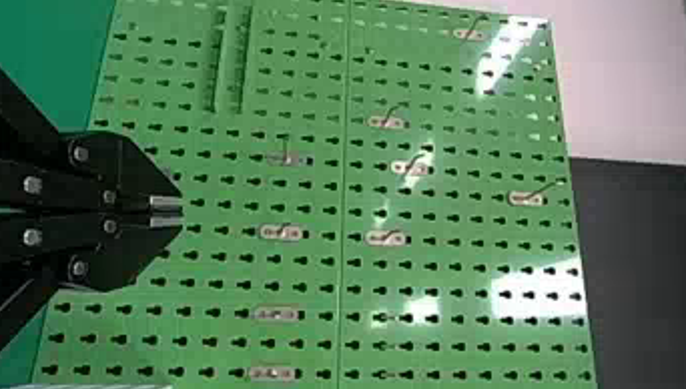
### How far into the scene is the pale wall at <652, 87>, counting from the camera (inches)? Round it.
46 in.

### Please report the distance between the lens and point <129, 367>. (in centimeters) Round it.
71 cm.

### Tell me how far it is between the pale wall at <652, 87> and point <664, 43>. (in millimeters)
168 mm.

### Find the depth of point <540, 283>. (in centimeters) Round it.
84 cm.

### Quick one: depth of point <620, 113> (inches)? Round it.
44 in.

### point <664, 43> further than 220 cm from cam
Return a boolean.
False

